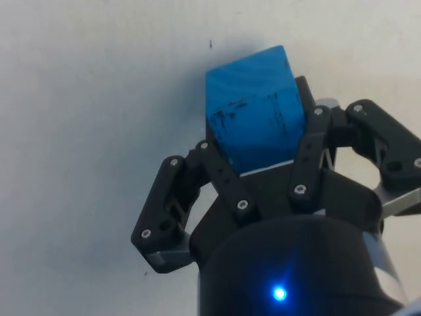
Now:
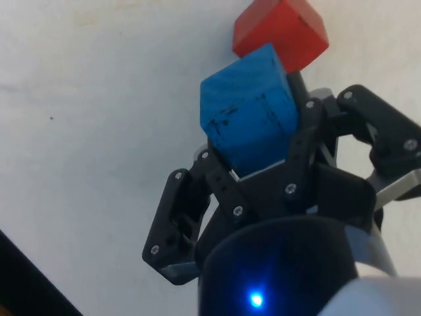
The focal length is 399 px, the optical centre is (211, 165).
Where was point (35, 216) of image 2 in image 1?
out of view
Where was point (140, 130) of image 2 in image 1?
out of view
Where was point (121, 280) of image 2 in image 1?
[7, 189]
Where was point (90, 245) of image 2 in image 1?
out of view
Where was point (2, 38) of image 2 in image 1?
out of view
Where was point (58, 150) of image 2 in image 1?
out of view
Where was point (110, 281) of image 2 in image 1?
out of view
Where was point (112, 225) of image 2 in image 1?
[20, 56]
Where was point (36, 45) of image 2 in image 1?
out of view
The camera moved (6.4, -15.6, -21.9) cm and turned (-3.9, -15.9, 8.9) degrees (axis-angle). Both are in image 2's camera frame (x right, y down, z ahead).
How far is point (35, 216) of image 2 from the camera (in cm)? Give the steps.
In image 1: out of view, so can't triangulate
Depth by eye ≈ 51.3 cm
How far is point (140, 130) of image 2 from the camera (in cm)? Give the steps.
In image 1: out of view, so can't triangulate
Depth by eye ≈ 40.8 cm
